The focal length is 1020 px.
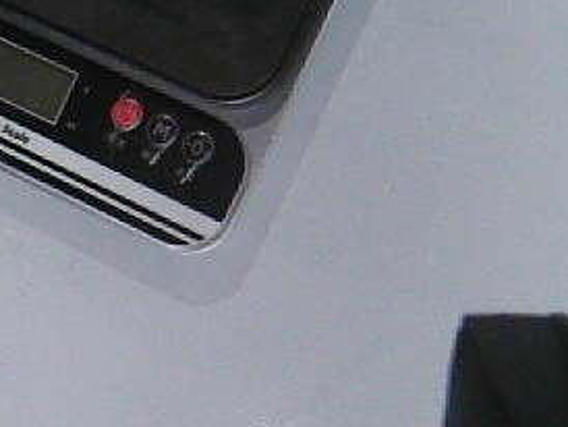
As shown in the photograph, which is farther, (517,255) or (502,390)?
(517,255)

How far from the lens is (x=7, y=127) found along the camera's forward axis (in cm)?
37.0

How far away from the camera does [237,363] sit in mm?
383

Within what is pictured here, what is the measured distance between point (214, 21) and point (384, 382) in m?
0.14

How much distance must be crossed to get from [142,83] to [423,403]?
0.15 meters

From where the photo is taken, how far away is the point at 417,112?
380 millimetres

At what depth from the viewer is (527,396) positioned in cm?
10.0

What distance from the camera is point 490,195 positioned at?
377mm

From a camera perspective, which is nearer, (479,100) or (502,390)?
(502,390)

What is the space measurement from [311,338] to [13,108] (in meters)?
0.14

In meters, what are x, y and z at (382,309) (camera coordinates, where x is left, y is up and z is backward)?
(-0.035, -0.034, -0.379)

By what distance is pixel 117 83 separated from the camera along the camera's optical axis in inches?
14.40

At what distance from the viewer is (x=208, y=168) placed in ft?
1.19

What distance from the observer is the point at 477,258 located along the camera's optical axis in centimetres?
37.7

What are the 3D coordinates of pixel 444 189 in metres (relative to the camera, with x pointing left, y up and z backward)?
(-0.058, 0.009, -0.378)

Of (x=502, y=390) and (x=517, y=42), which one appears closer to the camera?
(x=502, y=390)

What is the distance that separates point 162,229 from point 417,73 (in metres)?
0.11

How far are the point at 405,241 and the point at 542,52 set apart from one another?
8.4cm

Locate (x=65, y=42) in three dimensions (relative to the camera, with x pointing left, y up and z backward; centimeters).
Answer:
(8.2, 6.4, -37.4)

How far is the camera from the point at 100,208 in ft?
1.20

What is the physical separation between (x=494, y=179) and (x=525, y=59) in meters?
0.04
